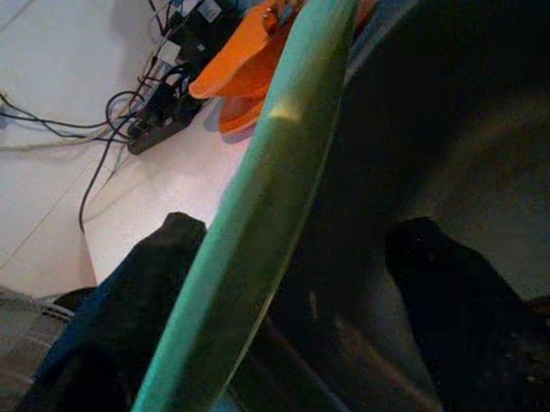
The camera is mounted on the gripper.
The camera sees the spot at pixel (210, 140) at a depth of 50 centimetres.
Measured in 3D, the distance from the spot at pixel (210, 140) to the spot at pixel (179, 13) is 38 centimetres.
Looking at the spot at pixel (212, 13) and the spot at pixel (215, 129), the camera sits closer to the spot at pixel (215, 129).
